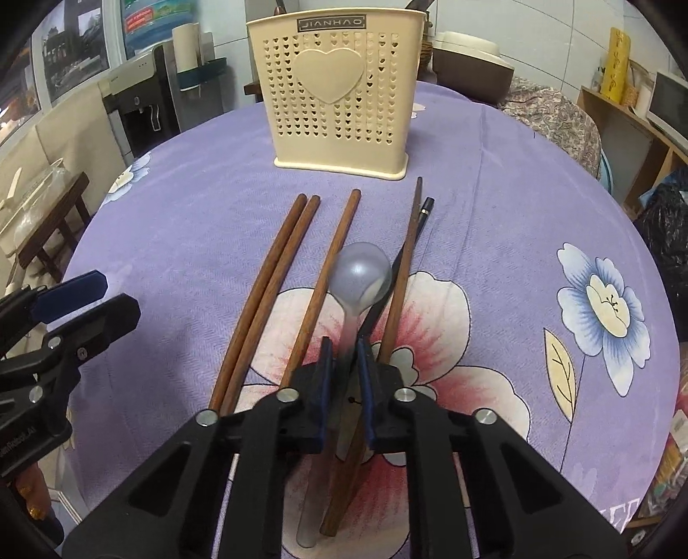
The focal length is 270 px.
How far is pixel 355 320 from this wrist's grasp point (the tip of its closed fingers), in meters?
0.019

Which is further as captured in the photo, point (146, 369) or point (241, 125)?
point (241, 125)

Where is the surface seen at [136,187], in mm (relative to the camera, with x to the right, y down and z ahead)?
(-275, -118, 253)

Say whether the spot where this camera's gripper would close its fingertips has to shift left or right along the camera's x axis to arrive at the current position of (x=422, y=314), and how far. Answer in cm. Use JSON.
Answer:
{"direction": "right", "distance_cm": 4.3}

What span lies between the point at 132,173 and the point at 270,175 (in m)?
0.256

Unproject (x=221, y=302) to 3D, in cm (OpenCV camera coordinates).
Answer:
(-7.6, 1.6, 15.0)

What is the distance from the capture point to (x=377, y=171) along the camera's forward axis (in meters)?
0.229

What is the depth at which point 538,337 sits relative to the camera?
131 millimetres

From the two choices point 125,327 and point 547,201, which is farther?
point 547,201

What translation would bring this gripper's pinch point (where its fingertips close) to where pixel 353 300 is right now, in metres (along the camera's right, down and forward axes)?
(0.004, -0.024, 0.014)

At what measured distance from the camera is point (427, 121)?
1.100 ft

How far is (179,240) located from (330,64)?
0.185 metres

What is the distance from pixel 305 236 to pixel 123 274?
0.162m

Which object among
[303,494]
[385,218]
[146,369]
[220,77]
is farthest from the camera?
[220,77]

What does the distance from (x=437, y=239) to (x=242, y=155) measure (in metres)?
0.237

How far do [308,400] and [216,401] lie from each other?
6.7 centimetres

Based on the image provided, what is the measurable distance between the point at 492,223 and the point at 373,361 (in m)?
0.164

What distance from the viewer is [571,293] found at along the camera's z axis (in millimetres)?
149

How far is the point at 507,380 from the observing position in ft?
0.383

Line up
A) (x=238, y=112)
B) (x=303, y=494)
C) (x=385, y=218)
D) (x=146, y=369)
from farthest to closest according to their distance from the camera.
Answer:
(x=238, y=112)
(x=385, y=218)
(x=146, y=369)
(x=303, y=494)

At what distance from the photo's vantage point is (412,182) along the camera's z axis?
0.743 ft

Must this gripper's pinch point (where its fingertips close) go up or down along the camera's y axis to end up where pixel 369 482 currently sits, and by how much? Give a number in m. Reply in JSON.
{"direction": "down", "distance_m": 0.055}

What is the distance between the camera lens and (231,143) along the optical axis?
11.69 inches

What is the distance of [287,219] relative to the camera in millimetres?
190

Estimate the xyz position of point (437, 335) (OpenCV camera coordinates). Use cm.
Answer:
(5.1, 3.2, 13.6)

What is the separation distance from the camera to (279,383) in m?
0.122
